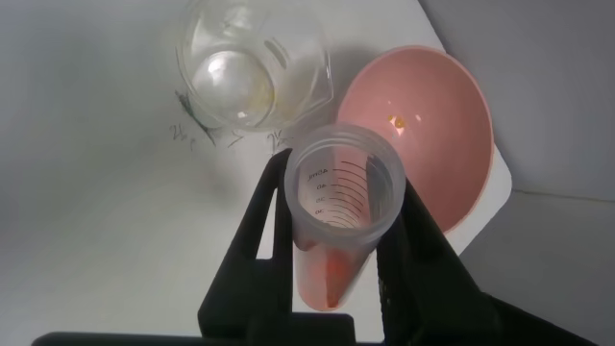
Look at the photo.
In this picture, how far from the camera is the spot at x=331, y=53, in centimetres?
28.7
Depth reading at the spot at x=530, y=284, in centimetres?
52.5
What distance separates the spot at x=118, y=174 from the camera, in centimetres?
23.3
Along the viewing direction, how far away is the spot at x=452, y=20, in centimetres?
30.5
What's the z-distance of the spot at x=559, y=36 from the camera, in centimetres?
24.4
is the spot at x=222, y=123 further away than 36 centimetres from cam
nope
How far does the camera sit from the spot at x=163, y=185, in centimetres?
24.5
